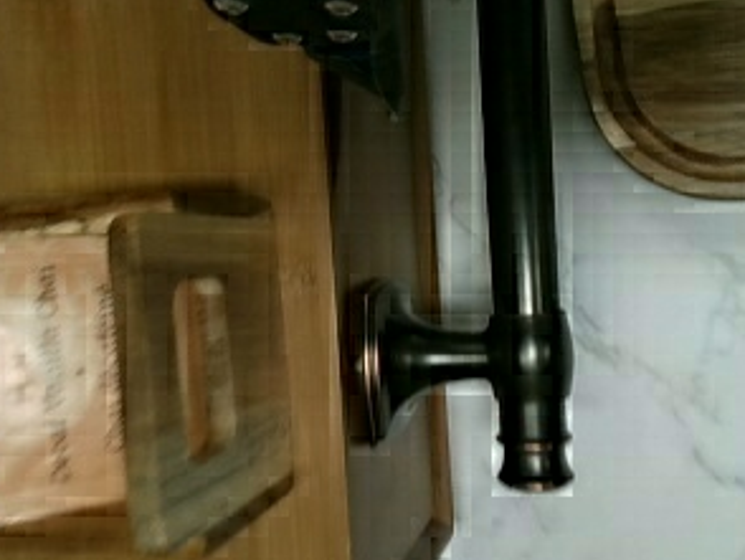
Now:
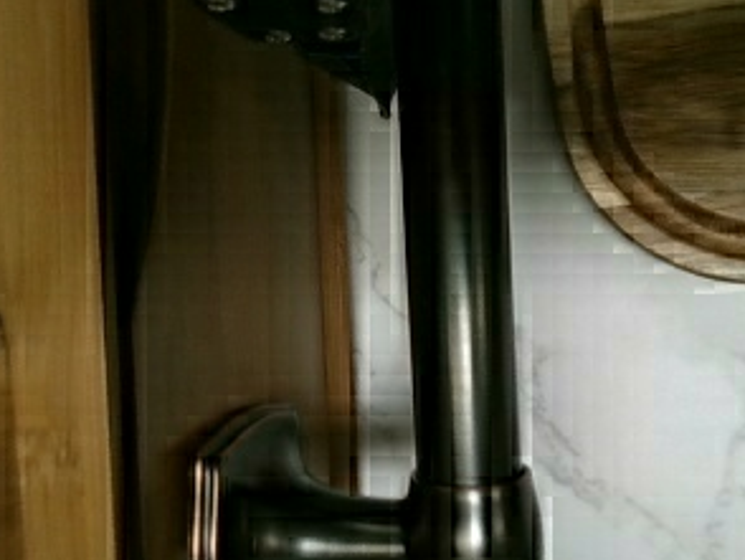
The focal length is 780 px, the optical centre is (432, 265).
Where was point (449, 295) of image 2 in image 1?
[516, 197]
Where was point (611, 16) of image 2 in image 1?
[621, 10]
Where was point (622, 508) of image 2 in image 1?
[631, 366]
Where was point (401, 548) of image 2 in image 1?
[485, 358]
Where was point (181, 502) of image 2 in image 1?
[357, 326]
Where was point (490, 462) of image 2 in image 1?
[541, 305]
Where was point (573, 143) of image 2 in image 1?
[595, 102]
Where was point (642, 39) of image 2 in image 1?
[643, 27]
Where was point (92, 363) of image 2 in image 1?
[322, 226]
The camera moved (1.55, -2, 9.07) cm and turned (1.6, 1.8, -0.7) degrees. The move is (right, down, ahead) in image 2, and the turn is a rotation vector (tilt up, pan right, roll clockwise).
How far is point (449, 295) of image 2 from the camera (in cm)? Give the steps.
In image 1: (516, 197)
Lens distortion: small
With the camera's turn undone = (516, 197) rotated by (-1.6, -1.8, 0.7) degrees = (492, 220)
Disparity in y = 220 - 295 = -75 px
Pixels from centre = 220 - 265 = -45 px
Depth = (focal length * move down - pixels from centre * move ahead) / disparity = (780 * (-2) - (-45) * 9.07) / (-75) = (-1560 - (-408.15)) / (-75) = -1151.85 / (-75) = 15.4 cm
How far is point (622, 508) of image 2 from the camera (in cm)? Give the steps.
In image 1: (631, 366)
Lens distortion: small
With the camera's turn undone = (631, 366) rotated by (-1.6, -1.8, 0.7) degrees = (604, 390)
Disparity in y = 390 - 508 = -118 px
Pixels from centre = 390 - 265 = 125 px
Depth = (focal length * move down - pixels from centre * move ahead) / disparity = (780 * (-2) - 125 * 9.07) / (-118) = (-1560 - 1133.75) / (-118) = -2693.75 / (-118) = 22.8 cm
